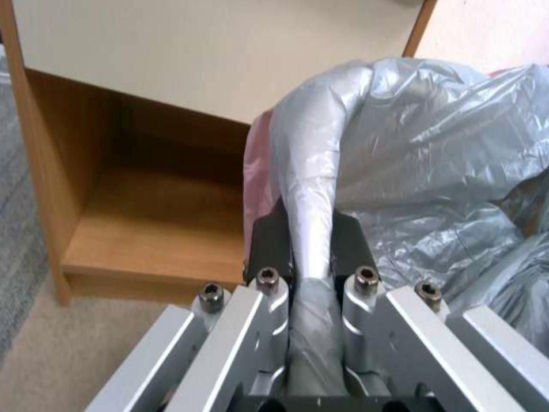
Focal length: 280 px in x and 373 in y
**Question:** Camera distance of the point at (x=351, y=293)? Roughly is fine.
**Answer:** ~9 cm

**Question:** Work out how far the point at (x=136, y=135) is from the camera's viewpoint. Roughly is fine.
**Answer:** ~60 cm

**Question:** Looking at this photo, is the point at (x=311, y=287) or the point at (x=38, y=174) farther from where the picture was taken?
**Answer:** The point at (x=38, y=174)

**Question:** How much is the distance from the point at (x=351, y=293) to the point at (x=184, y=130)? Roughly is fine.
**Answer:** ~60 cm

